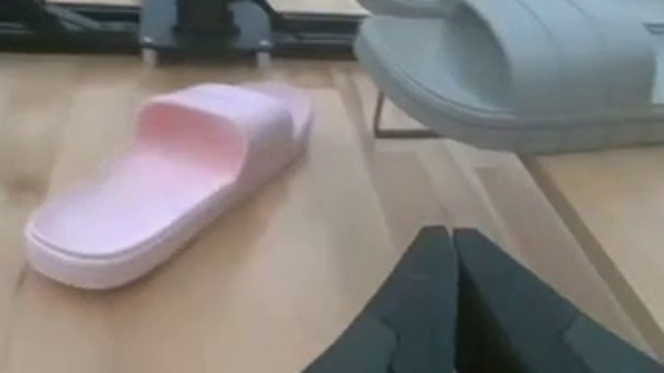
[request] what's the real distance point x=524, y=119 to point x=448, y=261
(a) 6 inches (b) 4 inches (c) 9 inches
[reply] (c) 9 inches
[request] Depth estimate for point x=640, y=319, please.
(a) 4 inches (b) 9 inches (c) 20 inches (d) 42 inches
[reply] (b) 9 inches
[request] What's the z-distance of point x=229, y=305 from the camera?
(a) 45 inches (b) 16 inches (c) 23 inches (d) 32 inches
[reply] (b) 16 inches
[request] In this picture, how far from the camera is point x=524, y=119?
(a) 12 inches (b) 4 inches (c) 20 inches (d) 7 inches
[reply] (a) 12 inches
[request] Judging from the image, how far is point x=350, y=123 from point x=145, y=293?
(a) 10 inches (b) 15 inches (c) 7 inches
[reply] (a) 10 inches
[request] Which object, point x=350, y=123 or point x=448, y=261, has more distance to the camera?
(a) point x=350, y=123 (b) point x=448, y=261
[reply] (a) point x=350, y=123
